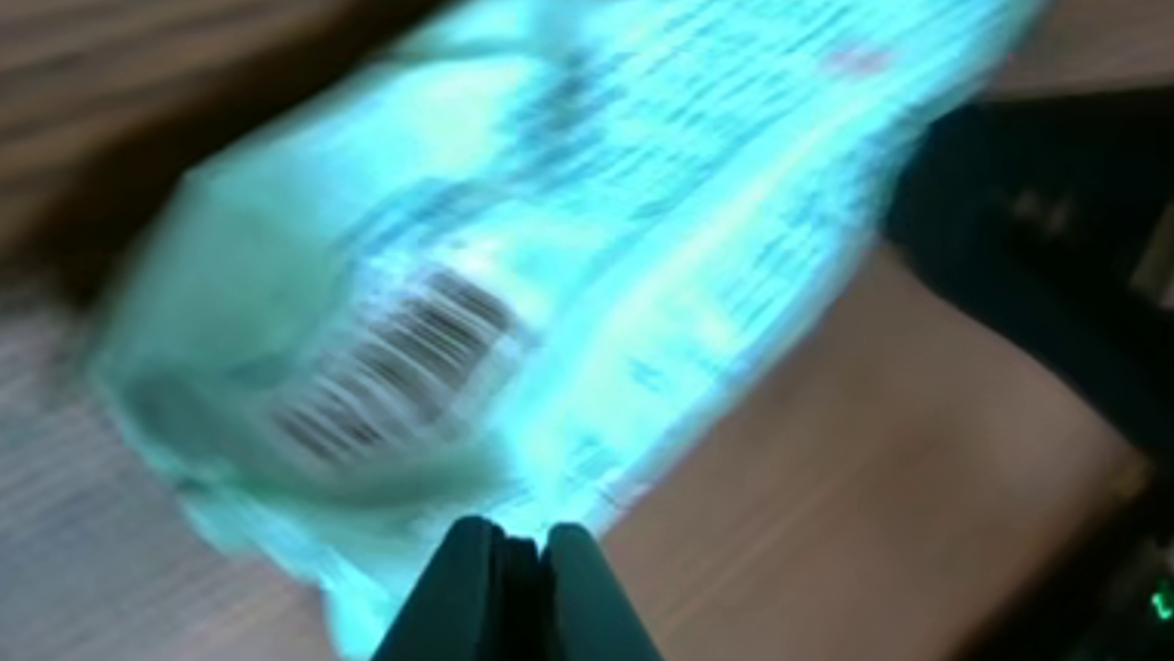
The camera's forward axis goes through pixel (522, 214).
Q1. How is the barcode positioned relative to the camera? Give its x, y, z in metres, where the axes are x right, y up, z backward.
A1. (-0.012, -0.016, -0.091)

